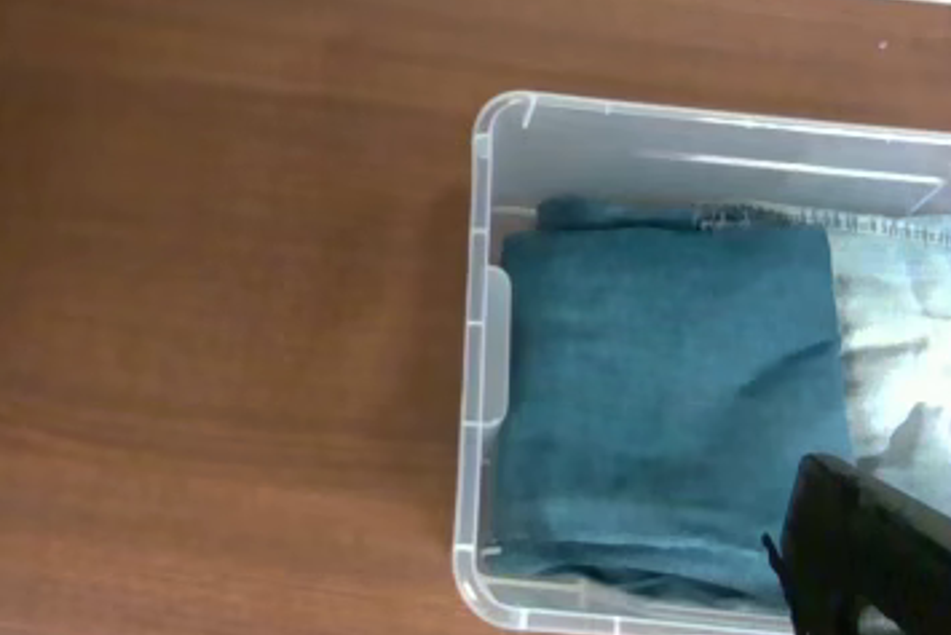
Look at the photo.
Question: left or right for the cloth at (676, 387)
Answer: Going by the photo, right.

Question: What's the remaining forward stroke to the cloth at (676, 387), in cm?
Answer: Around 31.4cm forward.

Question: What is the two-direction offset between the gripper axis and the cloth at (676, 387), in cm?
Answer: You'd move 16.6cm right and 23.1cm down.

